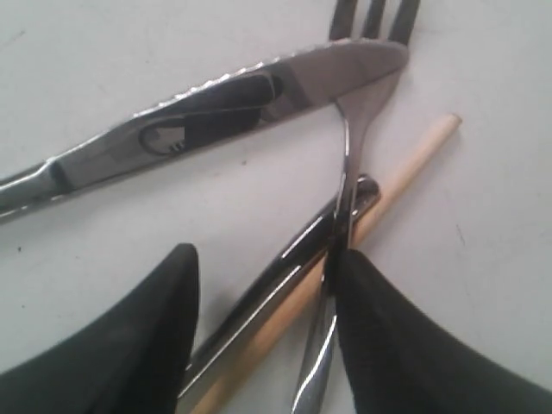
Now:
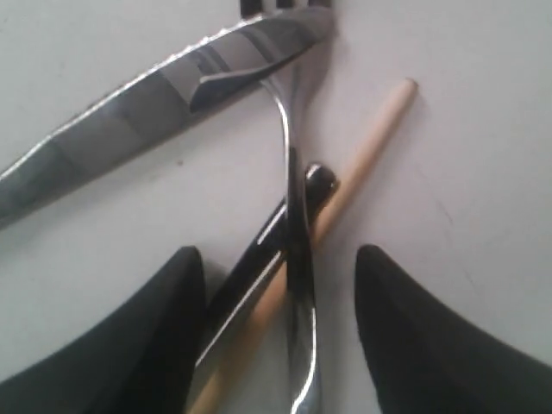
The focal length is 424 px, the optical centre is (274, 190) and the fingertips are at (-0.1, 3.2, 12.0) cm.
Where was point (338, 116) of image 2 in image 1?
[390, 138]
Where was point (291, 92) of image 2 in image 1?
[357, 112]
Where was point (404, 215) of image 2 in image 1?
[426, 230]
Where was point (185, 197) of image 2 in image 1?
[241, 195]
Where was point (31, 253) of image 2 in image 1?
[83, 230]
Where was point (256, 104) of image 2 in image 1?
[324, 118]
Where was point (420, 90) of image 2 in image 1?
[461, 125]
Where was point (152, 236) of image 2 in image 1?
[205, 229]
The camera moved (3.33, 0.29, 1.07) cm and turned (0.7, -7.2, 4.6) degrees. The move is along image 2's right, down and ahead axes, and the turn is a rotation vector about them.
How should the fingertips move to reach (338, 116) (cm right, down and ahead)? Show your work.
Match in image 1: (390, 138)
Lens distortion: small
With the camera's turn undone = (390, 138) rotated by (-0.7, 7.2, -4.6) degrees = (445, 129)
Shift in x = 445 - 338 = 107 px
Pixels from centre = 445 - 274 = 171 px
Depth = (focal length · move right - pixels from centre · move ahead) / shift = (424 · 3.33 - 171 · 1.07) / 107 = (1411.92 - 182.97) / 107 = 1228.95 / 107 = 11.5 cm
Right of the camera = (x - centre x) · depth / focal length = (338 - 274) · 11.5 / 424 = 1.7 cm
Down from the camera = (y - centre y) · depth / focal length = (116 - 190) · 11.5 / 424 = -2.0 cm
Offset = (right, down, depth) - fingertips = (1.7, -2.0, 11.5) - (-0.1, 3.2, 12.0) = (1.8, -5.2, -0.5) cm
Would the fingertips close on that exact spot? no
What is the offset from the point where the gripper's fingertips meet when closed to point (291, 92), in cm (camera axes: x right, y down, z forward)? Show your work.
Match in image 1: (357, 112)
Lens distortion: small
With the camera's turn undone = (357, 112) rotated by (-0.7, 7.2, -4.6) degrees = (407, 106)
Shift in x = 407 - 291 = 116 px
Pixels from centre = 407 - 274 = 133 px
Depth = (focal length · move right - pixels from centre · move ahead) / shift = (424 · 3.33 - 133 · 1.07) / 116 = (1411.92 - 142.31) / 116 = 1269.61 / 116 = 10.9 cm
Right of the camera = (x - centre x) · depth / focal length = (291 - 274) · 10.9 / 424 = 0.4 cm
Down from the camera = (y - centre y) · depth / focal length = (92 - 190) · 10.9 / 424 = -2.5 cm
Offset = (right, down, depth) - fingertips = (0.4, -2.5, 10.9) - (-0.1, 3.2, 12.0) = (0.5, -5.7, -1.1) cm
Would the fingertips close on that exact spot? no
